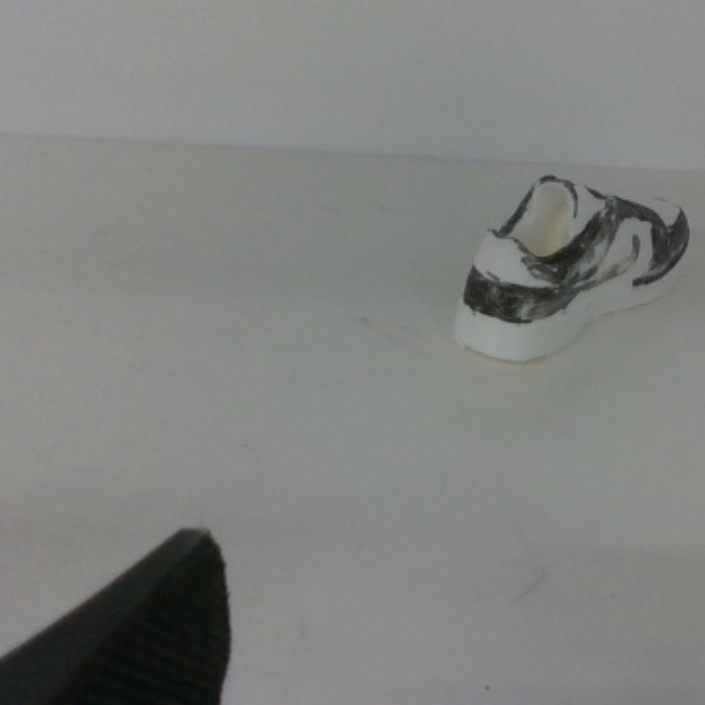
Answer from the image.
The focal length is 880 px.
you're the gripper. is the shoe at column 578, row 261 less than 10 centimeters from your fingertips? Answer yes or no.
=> No.
